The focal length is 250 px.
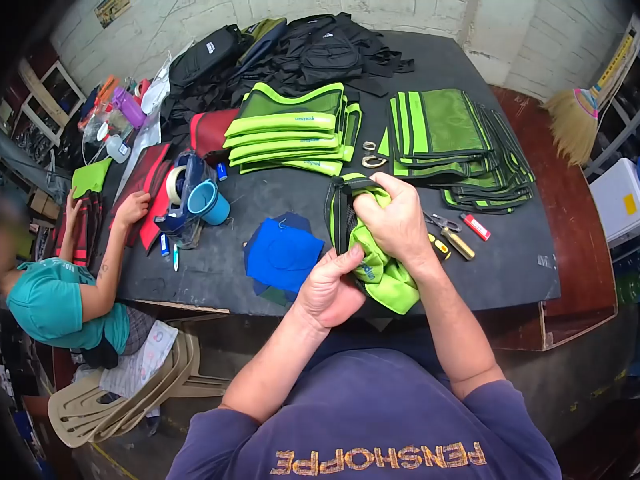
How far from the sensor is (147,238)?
0.559 meters

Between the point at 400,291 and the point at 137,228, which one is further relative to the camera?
the point at 137,228

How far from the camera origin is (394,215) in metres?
0.271

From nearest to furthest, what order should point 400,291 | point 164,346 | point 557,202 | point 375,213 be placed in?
point 375,213 → point 400,291 → point 164,346 → point 557,202

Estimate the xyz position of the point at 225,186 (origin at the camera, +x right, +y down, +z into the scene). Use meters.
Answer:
(-0.244, -0.139, 0.588)

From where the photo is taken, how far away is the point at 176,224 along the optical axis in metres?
0.465

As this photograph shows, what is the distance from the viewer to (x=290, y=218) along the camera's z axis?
52.0 cm

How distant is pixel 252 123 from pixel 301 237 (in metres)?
0.282

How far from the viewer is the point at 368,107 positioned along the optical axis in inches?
23.85

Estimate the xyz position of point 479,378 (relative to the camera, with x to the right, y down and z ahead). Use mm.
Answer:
(239, 212, 269)

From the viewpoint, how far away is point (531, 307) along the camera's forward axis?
21.41 inches

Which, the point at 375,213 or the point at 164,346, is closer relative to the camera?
the point at 375,213

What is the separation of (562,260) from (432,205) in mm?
1184

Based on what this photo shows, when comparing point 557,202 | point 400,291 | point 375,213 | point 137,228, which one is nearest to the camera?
point 375,213

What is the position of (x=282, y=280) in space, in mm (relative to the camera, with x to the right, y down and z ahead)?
(-72, 77, 466)

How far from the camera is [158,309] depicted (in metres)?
0.692

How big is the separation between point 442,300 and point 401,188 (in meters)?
0.156

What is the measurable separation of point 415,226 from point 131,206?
27.20 inches

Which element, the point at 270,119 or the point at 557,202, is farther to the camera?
the point at 557,202

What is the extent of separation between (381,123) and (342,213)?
42.8 centimetres

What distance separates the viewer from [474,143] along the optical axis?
429mm

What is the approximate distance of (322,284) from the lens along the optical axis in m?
0.286

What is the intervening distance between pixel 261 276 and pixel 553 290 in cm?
68.2
